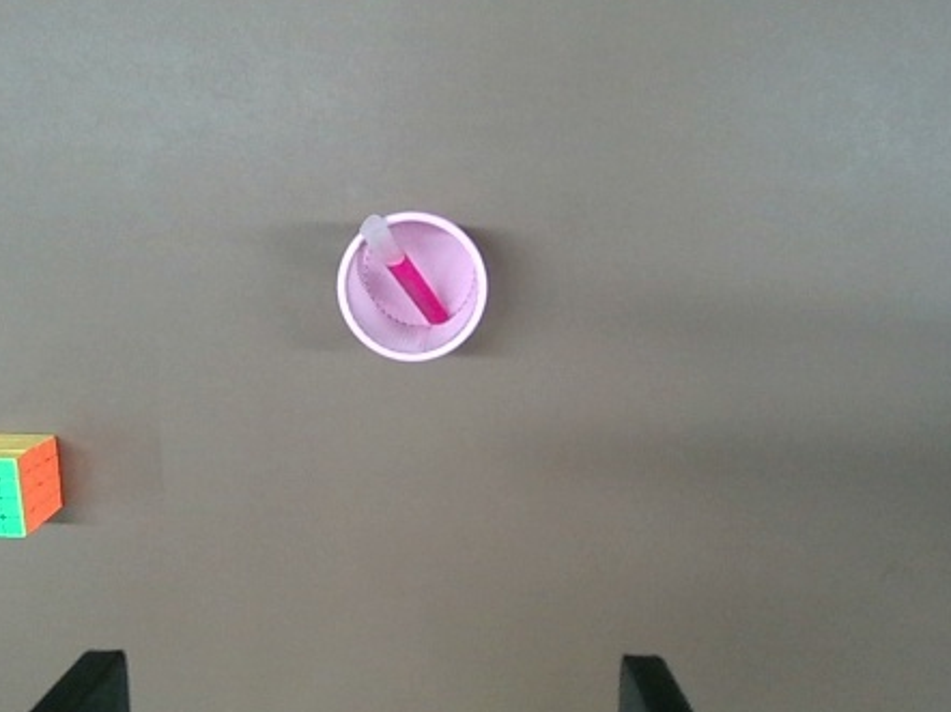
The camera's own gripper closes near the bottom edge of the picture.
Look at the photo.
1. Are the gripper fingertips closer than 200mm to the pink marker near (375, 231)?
No.
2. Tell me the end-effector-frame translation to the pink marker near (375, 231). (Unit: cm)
2.1cm to the left, 12.8cm up, 33.7cm forward.
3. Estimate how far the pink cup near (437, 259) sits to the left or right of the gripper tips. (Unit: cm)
1.6cm to the right.
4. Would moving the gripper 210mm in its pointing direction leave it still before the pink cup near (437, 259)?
Yes.
